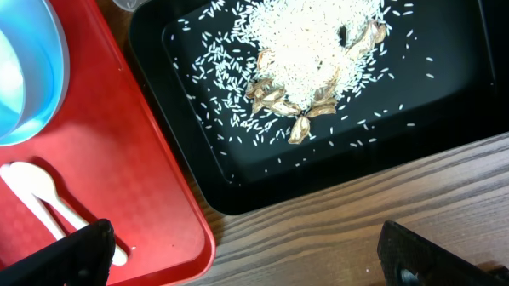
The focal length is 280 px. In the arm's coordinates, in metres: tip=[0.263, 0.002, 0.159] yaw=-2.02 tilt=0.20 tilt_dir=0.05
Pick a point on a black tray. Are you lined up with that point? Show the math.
Black tray: pixel (461, 105)
Going straight down, the gripper lands at: (264, 125)
Gap right in the picture ≈ 0.166 m
Gap up in the picture ≈ 0.022 m
Picture right, in the arm's axes = (cos(yaw), sin(yaw)) = (cos(-2.02), sin(-2.02)) = (-0.434, -0.901)
Picture up, in the arm's axes = (-sin(yaw), cos(yaw)) = (0.901, -0.434)
Move = gap right · picture right + gap up · picture up = 0.166 · (-0.434, -0.901) + 0.022 · (0.901, -0.434) = (-0.052, -0.159) m
Goal = tip + move = (0.263, 0.002) + (-0.052, -0.159) = (0.211, -0.157) m
Length of the move = √((-0.052)² + (-0.159)²) = 0.167 m
Lined up (within 0.02 m)? 0.167 ≥ 0.02, so no
